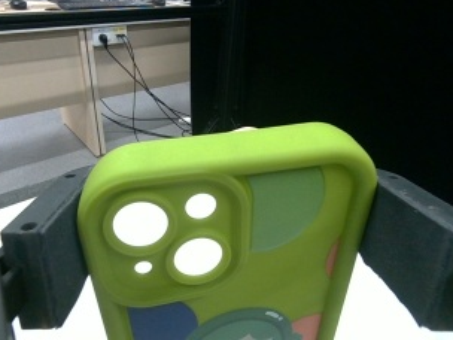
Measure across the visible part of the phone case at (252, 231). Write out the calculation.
Real size ~ 7.5 cm
Opposite edges: (79, 231), (362, 231)
Apparent size = 362 - 79 = 283 px
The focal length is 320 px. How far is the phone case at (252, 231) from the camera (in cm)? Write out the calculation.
Distance = focal length * real size / apparent size = 320 * 7.5 / 283 = 8.5 cm
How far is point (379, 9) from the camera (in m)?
0.928
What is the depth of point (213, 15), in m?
1.285
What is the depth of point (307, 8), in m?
1.097
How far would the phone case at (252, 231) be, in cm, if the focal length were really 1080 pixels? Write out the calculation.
Distance = focal length * real size / apparent size = 1080 * 7.5 / 283 = 28.6 cm
